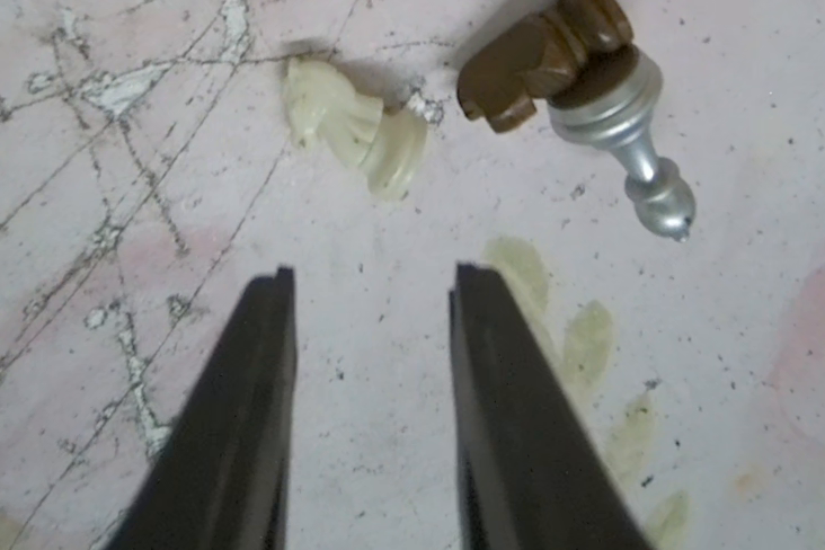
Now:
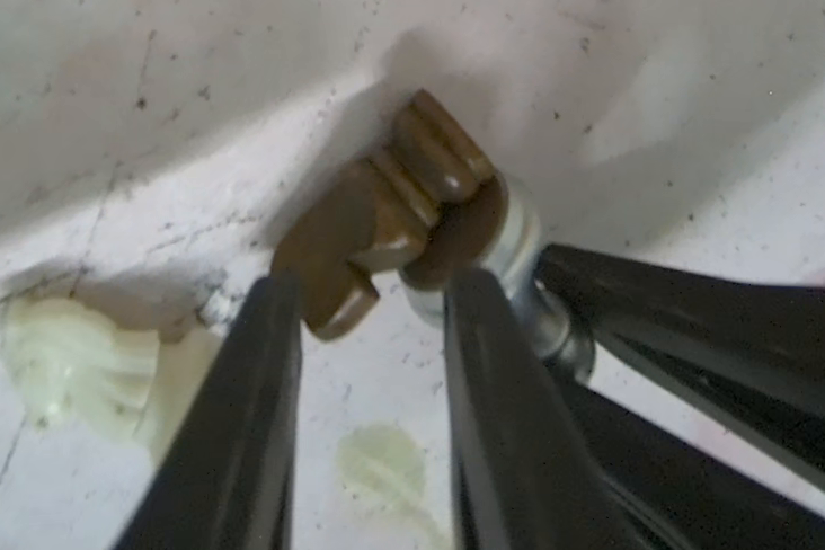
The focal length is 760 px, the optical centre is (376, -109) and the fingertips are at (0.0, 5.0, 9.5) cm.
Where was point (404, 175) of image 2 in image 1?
[567, 25]
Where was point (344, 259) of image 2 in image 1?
[515, 74]
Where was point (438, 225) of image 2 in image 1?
[587, 67]
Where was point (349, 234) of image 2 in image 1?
[521, 58]
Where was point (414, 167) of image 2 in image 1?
[575, 21]
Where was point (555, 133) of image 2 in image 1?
[679, 36]
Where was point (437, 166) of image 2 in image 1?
[594, 23]
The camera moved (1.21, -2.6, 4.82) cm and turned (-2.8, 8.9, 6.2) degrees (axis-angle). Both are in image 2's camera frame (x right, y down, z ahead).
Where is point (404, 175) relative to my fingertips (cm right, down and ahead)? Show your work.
Match in image 1: (567, 25)
Lens distortion: small
Corrected for the turn = (567, 25) rotated by (2.8, -8.9, -6.2) degrees = (455, -30)
Disparity in y = -30 - 175 = -205 px
Pixels from centre = -30 - (-109) = 79 px
Depth = (focal length · move down - pixels from centre · move ahead) / disparity = (760 · (-2.6) - 79 · 4.82) / (-205) = (-1976 - 380.78) / (-205) = -2356.78 / (-205) = 11.5 cm
Right of the camera ≈ 0.4 cm
Down from the camera ≈ 4.0 cm
Offset = (right, down, depth) - fingertips = (0.4, 4.0, 11.5) - (0.0, 5.0, 9.5) = (0.4, -1.0, 2.0) cm
If I closed now, would that point be between the fingertips? no
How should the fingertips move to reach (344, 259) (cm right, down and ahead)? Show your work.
Match in image 1: (515, 74)
Lens distortion: small
Corrected for the turn = (515, 74) rotated by (2.8, -8.9, -6.2) degrees = (411, 23)
Disparity in y = 23 - 259 = -236 px
Pixels from centre = 23 - (-109) = 132 px
Depth = (focal length · move down - pixels from centre · move ahead) / disparity = (760 · (-2.6) - 132 · 4.82) / (-236) = (-1976 - 636.24) / (-236) = -2612.24 / (-236) = 11.1 cm
Right of the camera ≈ -0.5 cm
Down from the camera ≈ 5.0 cm
Offset = (right, down, depth) - fingertips = (-0.5, 5.0, 11.1) - (0.0, 5.0, 9.5) = (-0.5, 0.0, 1.6) cm
If I closed now, would that point be between the fingertips? maybe
